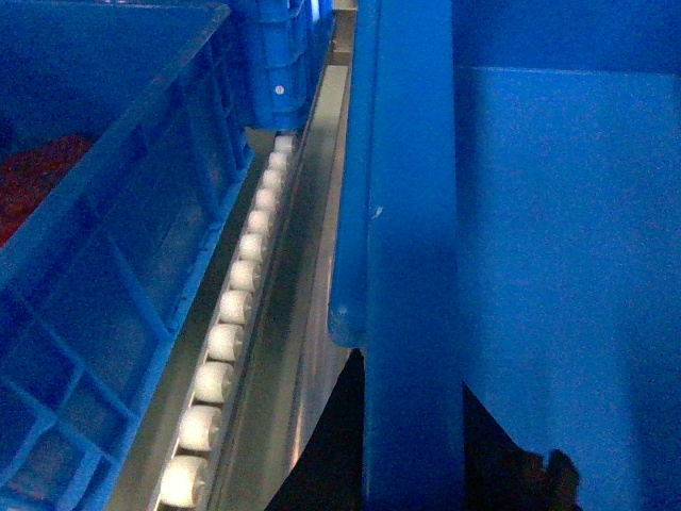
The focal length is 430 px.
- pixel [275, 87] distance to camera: 45.8 cm
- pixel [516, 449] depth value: 6.3 cm
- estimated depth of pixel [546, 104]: 27.4 cm
